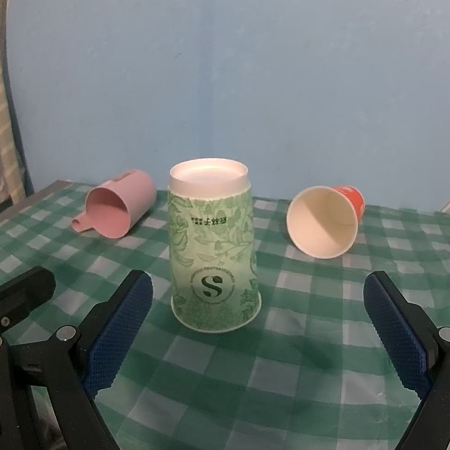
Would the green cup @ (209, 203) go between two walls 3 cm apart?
no
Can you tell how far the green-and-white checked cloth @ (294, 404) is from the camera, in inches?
Around 6.4 in.
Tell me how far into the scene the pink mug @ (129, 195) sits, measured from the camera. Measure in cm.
Estimated at 34.1 cm.
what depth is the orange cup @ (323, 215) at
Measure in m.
Depth: 0.361 m.
